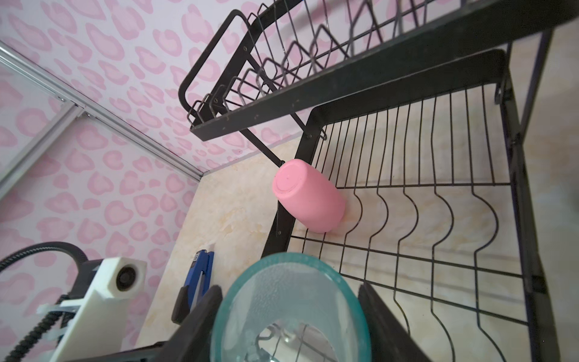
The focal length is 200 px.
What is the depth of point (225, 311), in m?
0.079
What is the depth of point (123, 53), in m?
0.464
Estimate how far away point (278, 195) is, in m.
0.273
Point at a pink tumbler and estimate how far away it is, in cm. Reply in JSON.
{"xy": [304, 191], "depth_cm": 26.0}
